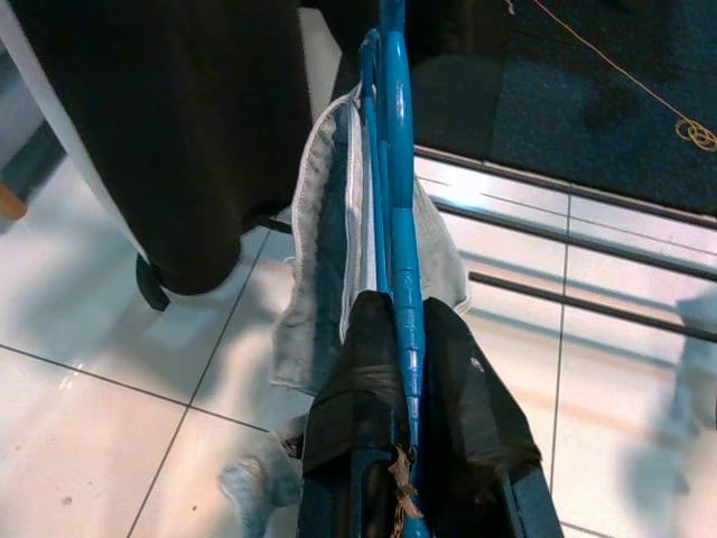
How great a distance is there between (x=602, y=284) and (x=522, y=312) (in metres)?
0.176

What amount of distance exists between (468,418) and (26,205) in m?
1.032

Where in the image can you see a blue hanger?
(394, 214)

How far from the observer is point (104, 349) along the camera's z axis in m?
0.724

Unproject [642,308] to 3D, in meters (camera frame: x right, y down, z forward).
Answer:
(0.513, 0.081, 0.809)

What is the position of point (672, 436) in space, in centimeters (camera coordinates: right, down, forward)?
(48.4, 26.6, 69.1)

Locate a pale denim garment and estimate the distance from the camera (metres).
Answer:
[319, 270], 0.182 metres

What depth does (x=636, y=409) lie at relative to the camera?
27.86 inches

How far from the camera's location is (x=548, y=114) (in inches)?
39.82

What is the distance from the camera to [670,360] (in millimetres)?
756

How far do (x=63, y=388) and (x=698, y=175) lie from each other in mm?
1270

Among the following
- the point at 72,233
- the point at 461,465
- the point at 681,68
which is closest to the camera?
the point at 461,465

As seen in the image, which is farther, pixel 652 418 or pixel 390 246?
pixel 652 418

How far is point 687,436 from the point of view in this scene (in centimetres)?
69.2

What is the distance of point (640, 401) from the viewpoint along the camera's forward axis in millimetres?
714

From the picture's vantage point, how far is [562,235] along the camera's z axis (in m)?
0.867

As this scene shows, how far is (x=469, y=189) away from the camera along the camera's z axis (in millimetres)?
902

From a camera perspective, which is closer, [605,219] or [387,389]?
[387,389]

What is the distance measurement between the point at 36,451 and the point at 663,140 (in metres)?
1.315
